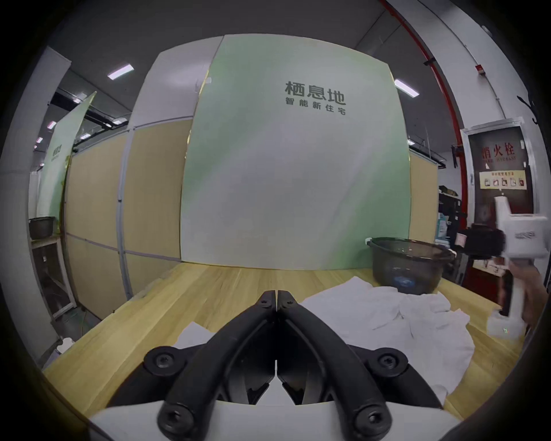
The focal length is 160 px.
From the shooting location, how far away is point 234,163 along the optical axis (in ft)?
2.030

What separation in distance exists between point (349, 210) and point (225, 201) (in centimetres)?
52.5

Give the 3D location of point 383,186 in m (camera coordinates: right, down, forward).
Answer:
(0.522, -0.170, 0.668)

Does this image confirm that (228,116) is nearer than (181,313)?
No

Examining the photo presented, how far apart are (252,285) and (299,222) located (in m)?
0.305

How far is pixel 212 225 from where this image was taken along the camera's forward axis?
63.1cm

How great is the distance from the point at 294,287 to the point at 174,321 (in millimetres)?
373

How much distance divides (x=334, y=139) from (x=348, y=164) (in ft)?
0.413

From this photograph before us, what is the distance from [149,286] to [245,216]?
43.6cm

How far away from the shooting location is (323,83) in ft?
2.021

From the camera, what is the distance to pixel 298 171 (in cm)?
64.0

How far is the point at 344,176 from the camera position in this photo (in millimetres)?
655

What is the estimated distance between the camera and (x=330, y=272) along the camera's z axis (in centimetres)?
64.5

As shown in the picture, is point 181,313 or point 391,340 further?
point 181,313

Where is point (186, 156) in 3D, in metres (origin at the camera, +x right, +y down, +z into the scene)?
(-0.385, -0.281, 0.600)

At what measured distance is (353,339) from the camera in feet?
0.830

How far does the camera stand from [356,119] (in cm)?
64.1

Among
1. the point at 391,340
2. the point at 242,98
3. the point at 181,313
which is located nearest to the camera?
the point at 391,340

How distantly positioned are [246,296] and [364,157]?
756mm

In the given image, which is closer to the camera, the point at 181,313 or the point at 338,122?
the point at 181,313

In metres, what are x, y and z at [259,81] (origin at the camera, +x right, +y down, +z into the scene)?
(-0.078, -0.672, 0.595)

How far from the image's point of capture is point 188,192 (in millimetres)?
613

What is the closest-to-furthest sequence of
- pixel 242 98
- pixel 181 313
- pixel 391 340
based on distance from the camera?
pixel 391 340 < pixel 181 313 < pixel 242 98
